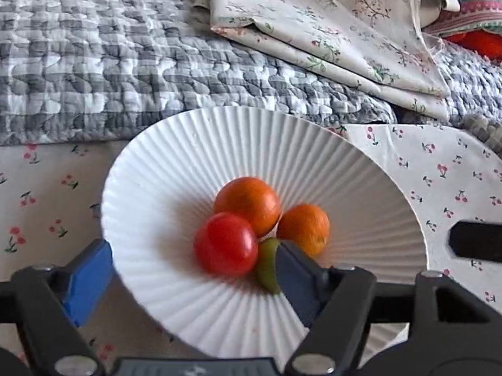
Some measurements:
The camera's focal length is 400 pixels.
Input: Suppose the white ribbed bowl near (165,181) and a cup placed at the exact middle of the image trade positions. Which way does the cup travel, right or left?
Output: left
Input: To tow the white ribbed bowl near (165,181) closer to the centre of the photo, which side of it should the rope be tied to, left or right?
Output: right
